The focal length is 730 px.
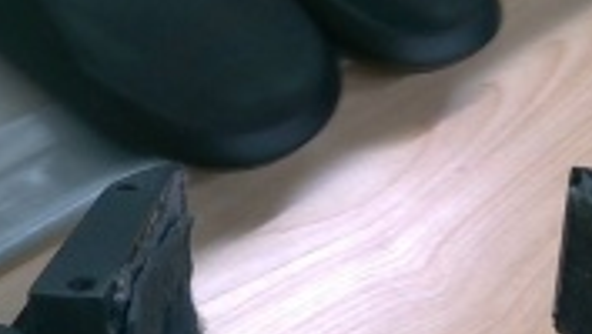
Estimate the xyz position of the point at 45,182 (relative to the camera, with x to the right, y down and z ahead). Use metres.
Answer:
(-0.086, 0.005, 0.249)

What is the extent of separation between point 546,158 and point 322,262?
0.11 m

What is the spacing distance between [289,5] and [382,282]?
0.11 metres

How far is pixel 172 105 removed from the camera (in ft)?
0.79

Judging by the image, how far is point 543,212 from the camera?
289 mm

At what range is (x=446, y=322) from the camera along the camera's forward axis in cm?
25.5

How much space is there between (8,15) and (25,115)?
3.5cm

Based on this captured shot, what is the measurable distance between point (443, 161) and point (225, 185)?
0.09m

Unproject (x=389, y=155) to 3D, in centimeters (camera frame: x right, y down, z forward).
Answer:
(3.7, -0.4, 29.0)

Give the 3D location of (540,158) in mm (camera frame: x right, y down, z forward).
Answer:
(102, -3, 304)

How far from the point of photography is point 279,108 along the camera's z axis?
248 millimetres

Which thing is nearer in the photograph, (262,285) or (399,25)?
(262,285)

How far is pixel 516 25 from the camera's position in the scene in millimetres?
345

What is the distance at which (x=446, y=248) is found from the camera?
0.891ft

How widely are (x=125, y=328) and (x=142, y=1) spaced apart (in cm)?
20.4

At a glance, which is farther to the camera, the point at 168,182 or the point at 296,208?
the point at 296,208

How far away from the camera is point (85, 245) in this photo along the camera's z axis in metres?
0.08

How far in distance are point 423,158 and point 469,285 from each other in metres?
0.06

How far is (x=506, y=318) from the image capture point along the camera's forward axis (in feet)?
0.85

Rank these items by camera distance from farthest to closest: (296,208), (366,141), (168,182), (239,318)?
(366,141) > (296,208) > (239,318) > (168,182)

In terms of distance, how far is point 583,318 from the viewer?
10.2 cm

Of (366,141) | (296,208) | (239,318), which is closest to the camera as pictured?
(239,318)
